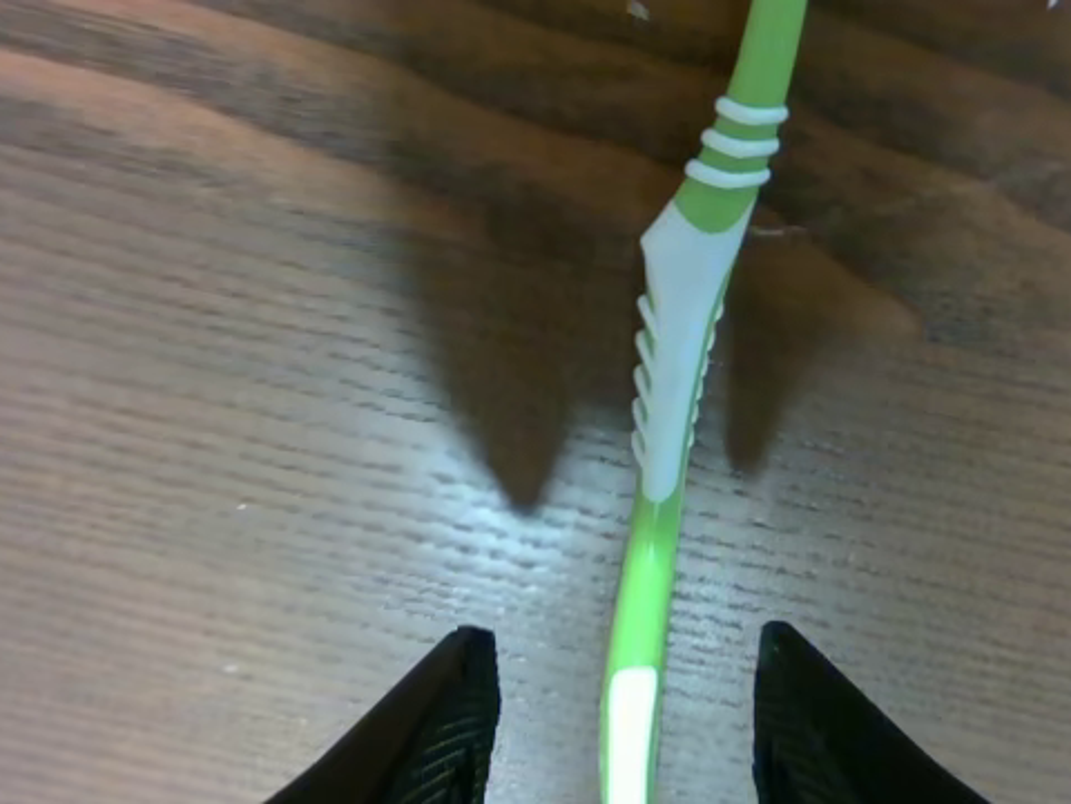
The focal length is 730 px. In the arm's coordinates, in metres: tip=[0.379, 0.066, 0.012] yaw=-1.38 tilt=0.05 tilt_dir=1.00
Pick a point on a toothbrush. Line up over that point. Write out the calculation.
Toothbrush: pixel (692, 242)
Spot straight below the gripper: (604, 555)
Gap right in the picture ≈ 0.010 m
Gap up in the picture ≈ 0.052 m
Picture right, in the arm's axes = (cos(yaw), sin(yaw)) = (cos(-1.38), sin(-1.38)) = (0.190, -0.982)
Picture up, in the arm's axes = (-sin(yaw), cos(yaw)) = (0.982, 0.190)
Move = gap right * picture right + gap up * picture up = 0.010 * (0.190, -0.982) + 0.052 * (0.982, 0.190) = (0.053, 0.000) m
New position = tip + move = (0.379, 0.066) + (0.053, 0.000) = (0.432, 0.066) m
Distance to move = sqrt(0.053^2 + 0.000^2) = 0.053 m
Lined up before the move (within 0.02 m)? 0.053 >= 0.02, so no
